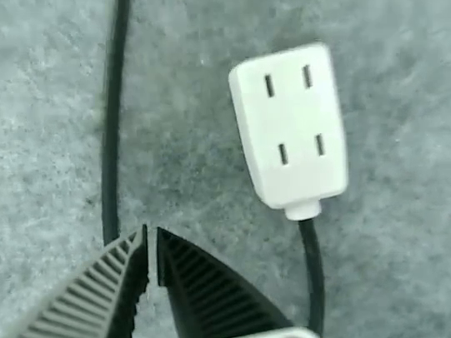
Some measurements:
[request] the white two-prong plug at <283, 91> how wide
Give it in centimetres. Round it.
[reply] approximately 3 cm
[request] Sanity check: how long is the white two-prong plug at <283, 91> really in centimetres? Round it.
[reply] approximately 6 cm
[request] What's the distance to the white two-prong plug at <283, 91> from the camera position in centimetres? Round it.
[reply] approximately 12 cm
